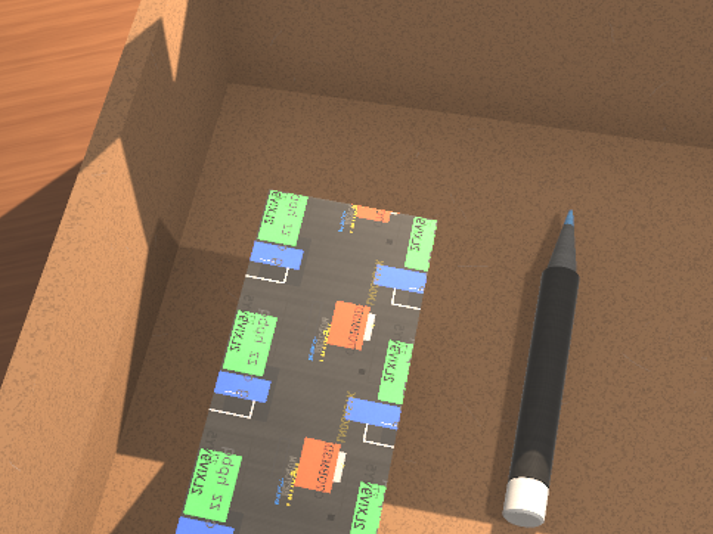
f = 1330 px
sensor-to-pixel (77, 514) distance (m)	0.492
the marker at (543, 385) depth (m)	0.532
the box at (297, 443) camera range (m)	0.425
nearer the camera, pixel (177, 198) or pixel (242, 301)	pixel (242, 301)
estimated depth of pixel (329, 154) (m)	0.613
pixel (629, 214) camera distance (m)	0.594
